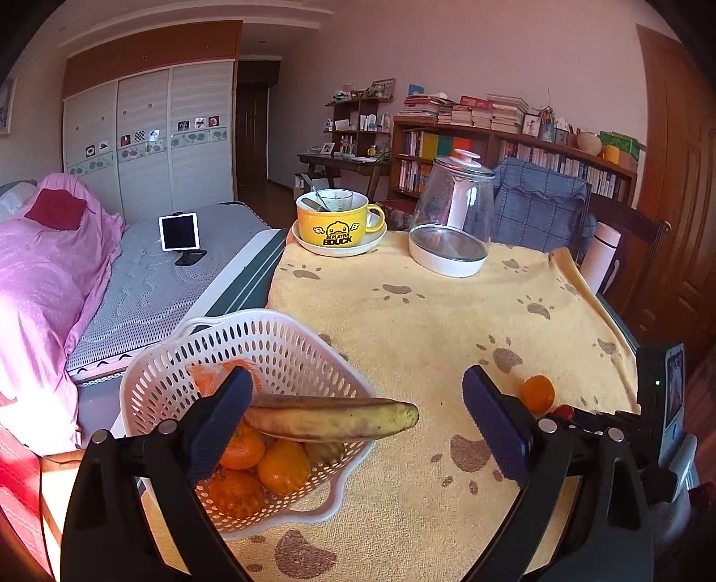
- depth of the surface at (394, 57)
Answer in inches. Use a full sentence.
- In this image, the depth of the surface at (394, 57) is roughly 68.6 inches.
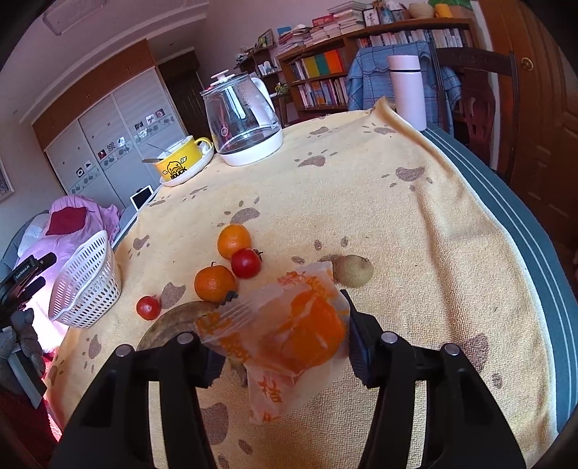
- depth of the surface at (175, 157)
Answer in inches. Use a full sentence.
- In this image, the depth of the surface at (175, 157) is roughly 18.7 inches.
